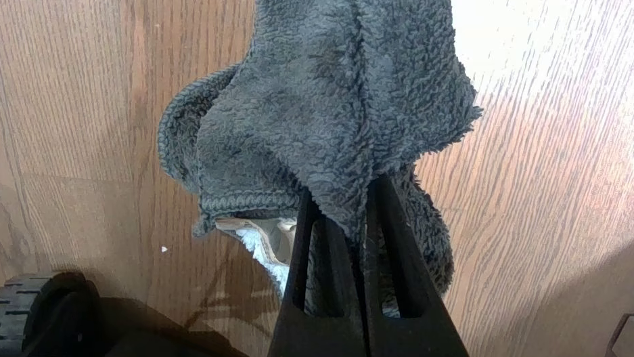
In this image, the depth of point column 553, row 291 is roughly 51.8 cm.
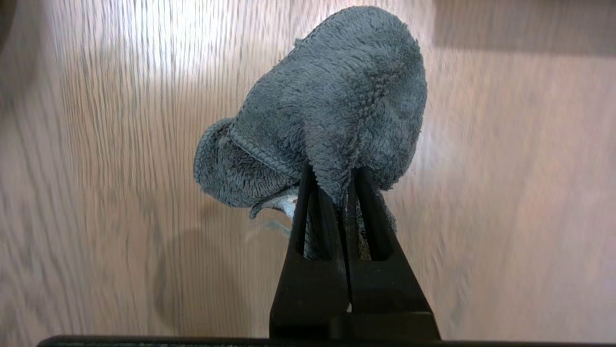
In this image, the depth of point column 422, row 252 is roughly 39.2 cm.
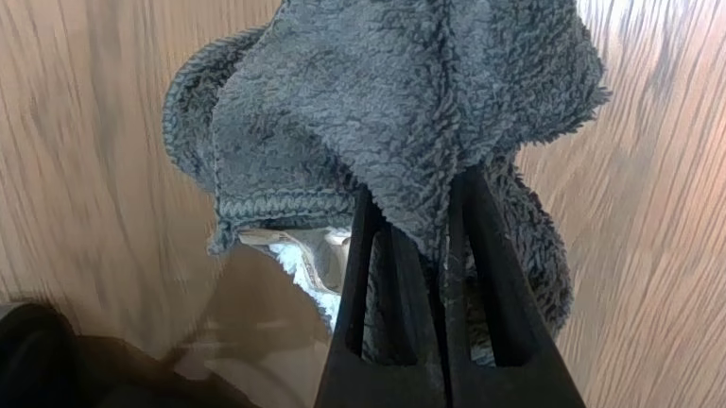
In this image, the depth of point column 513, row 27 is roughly 10.7 cm.
